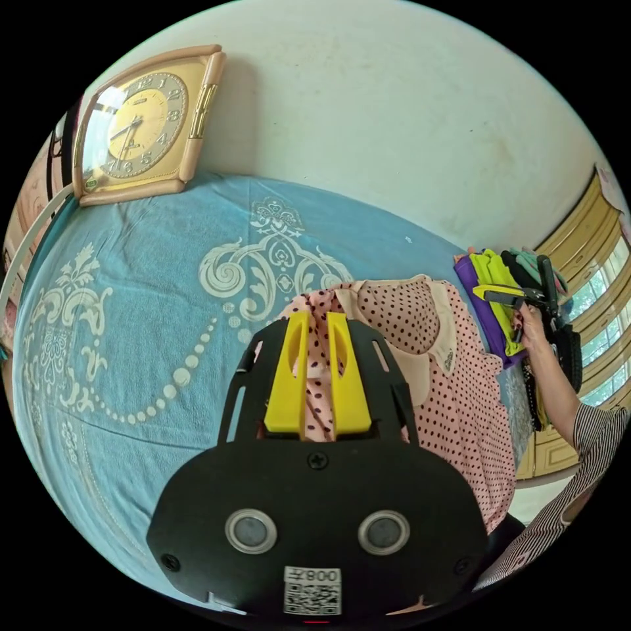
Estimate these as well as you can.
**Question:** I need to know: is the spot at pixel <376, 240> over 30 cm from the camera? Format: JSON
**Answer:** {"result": true}

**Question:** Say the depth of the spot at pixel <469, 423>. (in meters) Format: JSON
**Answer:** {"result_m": 0.266}

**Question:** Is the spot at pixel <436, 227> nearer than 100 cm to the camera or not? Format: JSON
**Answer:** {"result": true}

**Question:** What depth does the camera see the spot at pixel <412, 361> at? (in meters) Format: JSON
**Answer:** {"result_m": 0.271}

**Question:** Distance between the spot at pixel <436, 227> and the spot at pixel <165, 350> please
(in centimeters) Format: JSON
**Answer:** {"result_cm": 90.2}

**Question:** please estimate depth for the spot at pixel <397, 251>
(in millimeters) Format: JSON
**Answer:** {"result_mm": 414}

